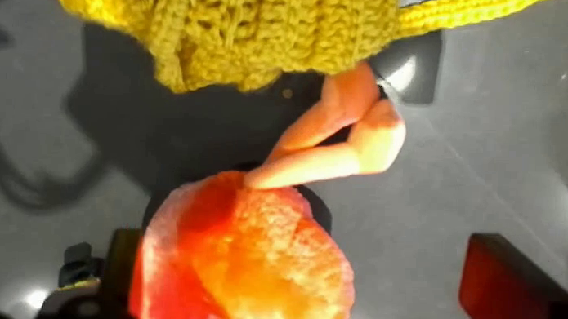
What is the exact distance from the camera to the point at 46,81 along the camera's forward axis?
1.027 feet

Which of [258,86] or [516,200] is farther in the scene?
[516,200]

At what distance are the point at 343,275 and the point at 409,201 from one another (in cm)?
7.8

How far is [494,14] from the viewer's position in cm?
29.6

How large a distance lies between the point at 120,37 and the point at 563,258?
0.852 ft

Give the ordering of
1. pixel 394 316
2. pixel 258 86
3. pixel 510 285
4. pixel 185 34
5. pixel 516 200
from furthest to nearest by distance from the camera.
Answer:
pixel 394 316 > pixel 516 200 > pixel 258 86 > pixel 185 34 > pixel 510 285

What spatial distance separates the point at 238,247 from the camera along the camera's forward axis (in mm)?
268

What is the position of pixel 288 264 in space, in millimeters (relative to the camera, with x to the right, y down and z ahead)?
(1, 46, 265)

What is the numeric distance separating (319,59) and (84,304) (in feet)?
0.594

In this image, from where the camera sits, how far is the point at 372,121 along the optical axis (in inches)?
11.29

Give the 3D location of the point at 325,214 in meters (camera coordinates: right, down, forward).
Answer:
(0.022, 0.030, 0.333)

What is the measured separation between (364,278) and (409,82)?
112 mm

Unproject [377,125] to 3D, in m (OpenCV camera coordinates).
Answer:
(0.042, -0.015, 0.285)

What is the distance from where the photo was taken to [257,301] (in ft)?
0.858

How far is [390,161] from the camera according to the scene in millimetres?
291

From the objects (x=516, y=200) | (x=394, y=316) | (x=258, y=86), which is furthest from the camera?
(x=394, y=316)

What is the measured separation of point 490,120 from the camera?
31.5 cm

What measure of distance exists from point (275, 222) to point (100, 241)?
5.04 inches

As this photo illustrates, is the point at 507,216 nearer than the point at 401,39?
No

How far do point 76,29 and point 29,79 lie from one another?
39 millimetres

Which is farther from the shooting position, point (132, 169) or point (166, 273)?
point (132, 169)

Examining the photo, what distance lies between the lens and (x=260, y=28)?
253 millimetres

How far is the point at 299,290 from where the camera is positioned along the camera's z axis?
26.2 centimetres
